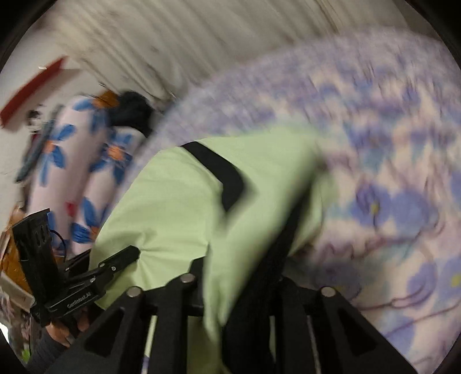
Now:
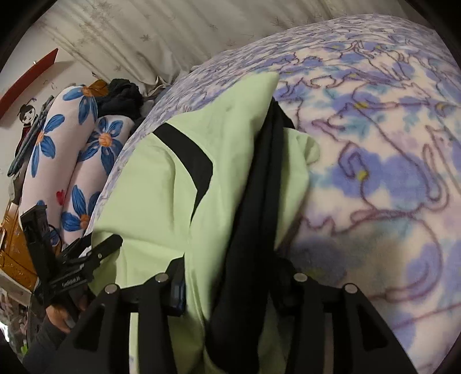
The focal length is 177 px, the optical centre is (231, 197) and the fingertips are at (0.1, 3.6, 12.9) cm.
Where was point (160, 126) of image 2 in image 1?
[187, 143]
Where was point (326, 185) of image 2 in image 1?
[346, 217]
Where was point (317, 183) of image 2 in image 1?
[339, 216]
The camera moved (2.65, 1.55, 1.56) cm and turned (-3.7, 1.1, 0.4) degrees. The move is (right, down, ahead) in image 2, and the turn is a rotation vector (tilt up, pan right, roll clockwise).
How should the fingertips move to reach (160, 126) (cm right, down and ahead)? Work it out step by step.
In image 1: (187, 143)
Lens distortion: too large to triangulate
Depth ≈ 24.8 cm
Right of the camera ≈ -11.3 cm
Down from the camera ≈ -11.3 cm
Offset = (right, down, depth) − fingertips = (-11.3, -11.3, 24.8) − (0.1, 3.6, 12.9) = (-11.4, -14.9, 11.9) cm
Would the fingertips close on that exact spot? no
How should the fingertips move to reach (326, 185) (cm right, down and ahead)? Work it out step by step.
In image 1: (346, 217)
Lens distortion: too large to triangulate
Depth ≈ 11.0 cm
Right of the camera ≈ 6.6 cm
Down from the camera ≈ -0.9 cm
Offset = (right, down, depth) − fingertips = (6.6, -0.9, 11.0) − (0.1, 3.6, 12.9) = (6.5, -4.5, -1.9) cm
Would the fingertips close on that exact spot? no
